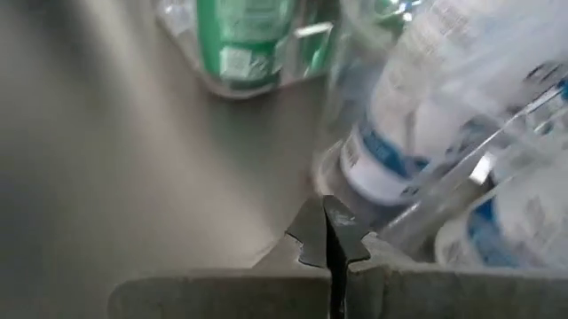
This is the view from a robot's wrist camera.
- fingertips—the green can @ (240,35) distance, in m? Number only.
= 0.122
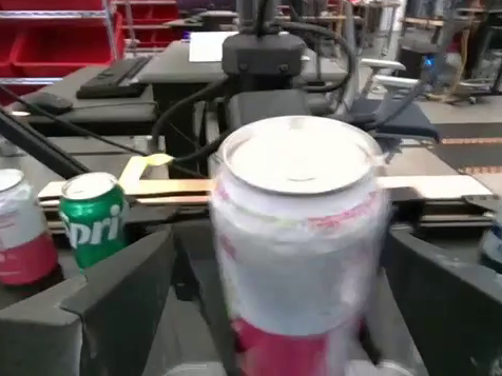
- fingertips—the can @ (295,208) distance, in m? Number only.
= 0.013
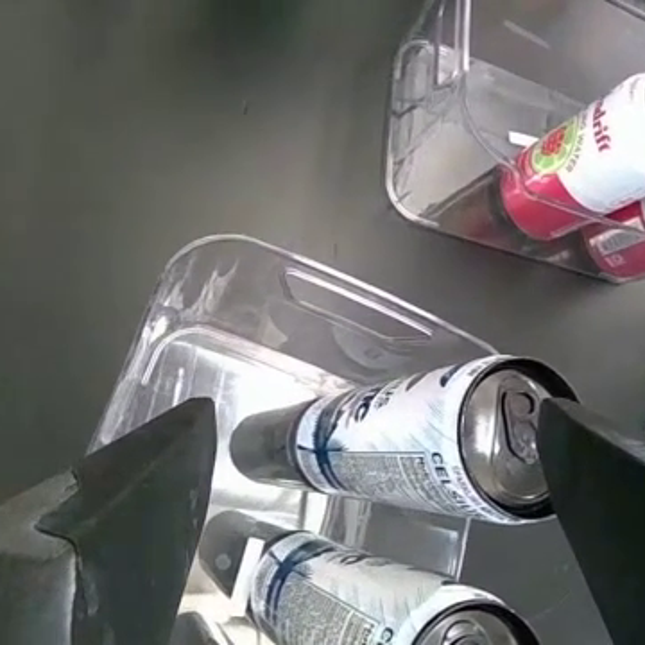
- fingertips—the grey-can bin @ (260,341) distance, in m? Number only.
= 0.225
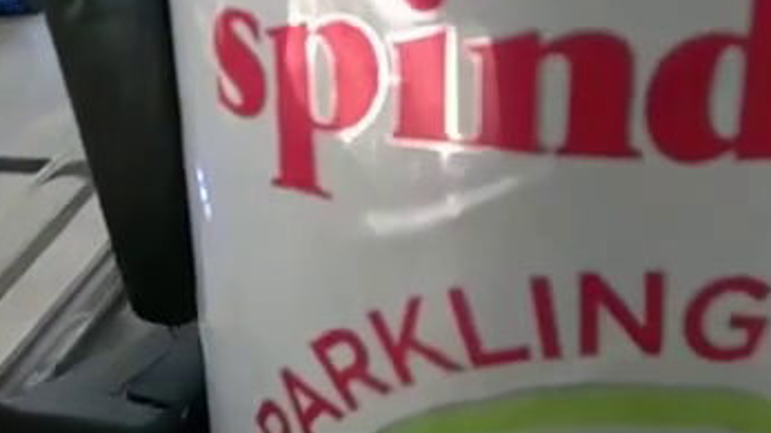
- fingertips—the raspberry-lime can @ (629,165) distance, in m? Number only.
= 0.065
